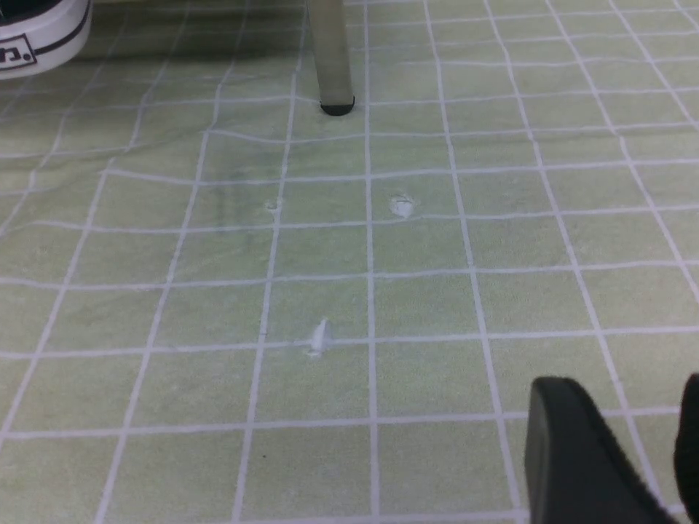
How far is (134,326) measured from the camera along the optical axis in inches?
11.56

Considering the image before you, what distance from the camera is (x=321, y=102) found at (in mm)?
407

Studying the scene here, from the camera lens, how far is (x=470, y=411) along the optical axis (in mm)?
250

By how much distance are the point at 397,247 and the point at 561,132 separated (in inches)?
5.33

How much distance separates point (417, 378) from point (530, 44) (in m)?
0.298

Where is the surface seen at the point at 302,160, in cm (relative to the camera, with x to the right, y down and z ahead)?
(-2.7, -5.8, 37.7)

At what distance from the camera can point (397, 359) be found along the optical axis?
270 millimetres

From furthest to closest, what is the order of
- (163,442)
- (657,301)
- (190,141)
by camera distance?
(190,141) → (657,301) → (163,442)

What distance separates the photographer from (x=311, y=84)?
1.440 feet

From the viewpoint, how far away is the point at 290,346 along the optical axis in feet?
0.916

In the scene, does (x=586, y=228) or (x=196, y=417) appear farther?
(x=586, y=228)

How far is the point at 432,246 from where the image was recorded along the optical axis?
318 millimetres

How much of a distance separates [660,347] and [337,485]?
0.141m

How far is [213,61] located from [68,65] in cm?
10.5

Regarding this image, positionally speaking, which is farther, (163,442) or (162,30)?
(162,30)

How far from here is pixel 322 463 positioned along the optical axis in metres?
0.238

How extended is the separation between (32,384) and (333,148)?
0.656ft

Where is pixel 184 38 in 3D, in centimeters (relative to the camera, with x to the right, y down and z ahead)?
(-12.3, -16.7, 50.1)

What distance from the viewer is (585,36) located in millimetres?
466

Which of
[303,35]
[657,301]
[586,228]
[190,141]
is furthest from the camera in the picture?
[303,35]

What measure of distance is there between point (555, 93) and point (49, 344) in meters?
0.320

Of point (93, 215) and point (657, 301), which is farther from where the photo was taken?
point (93, 215)

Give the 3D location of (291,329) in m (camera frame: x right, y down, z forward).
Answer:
(-0.025, 0.029, 0.286)
